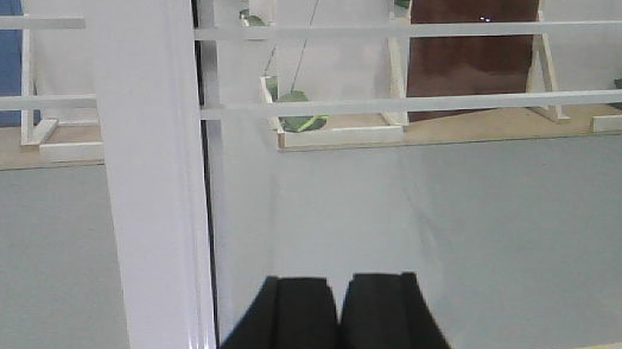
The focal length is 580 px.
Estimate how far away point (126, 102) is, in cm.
48.0
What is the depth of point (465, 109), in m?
0.535
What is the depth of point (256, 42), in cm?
48.2
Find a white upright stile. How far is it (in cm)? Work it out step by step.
Pixel: (152, 145)
Edges: (104, 161), (202, 153)
Span in the image = sqrt((202 - 104)^2 + (161 - 153)^2) = 98 px
True span ≈ 8.1 cm
Depth = focal length * true span / span in the image = 580 * 8.1 / 98 = 47.9 cm
